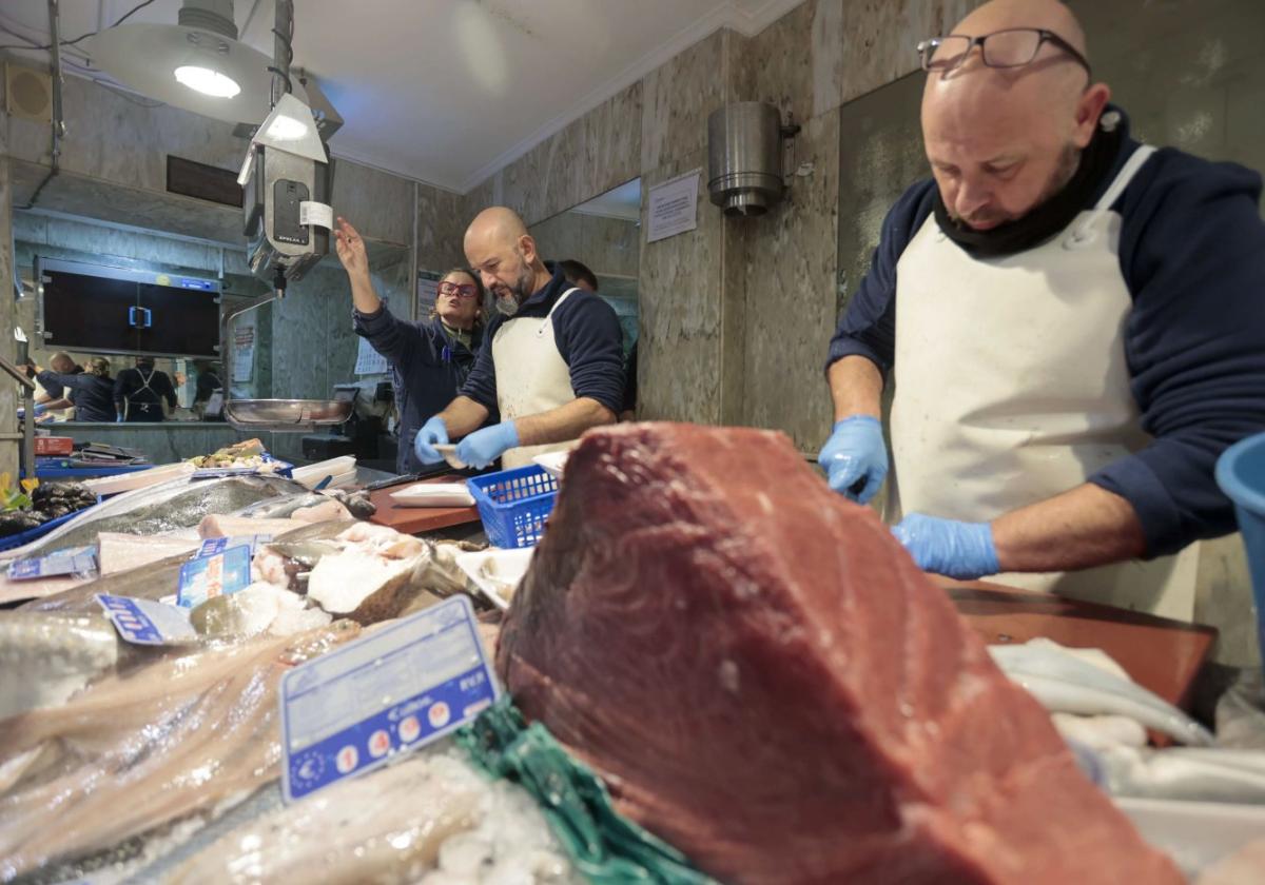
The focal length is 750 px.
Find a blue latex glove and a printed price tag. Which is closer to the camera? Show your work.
Blue latex glove: at (949, 546), depth ≈ 72.0 cm
Printed price tag: at (382, 695), depth ≈ 46.6 cm
Comparison: 46.6 < 72.0
Answer: printed price tag
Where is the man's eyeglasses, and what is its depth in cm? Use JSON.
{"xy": [993, 48], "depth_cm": 73.3}
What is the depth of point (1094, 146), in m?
0.79
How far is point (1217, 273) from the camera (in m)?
0.69
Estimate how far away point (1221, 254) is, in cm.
68.6
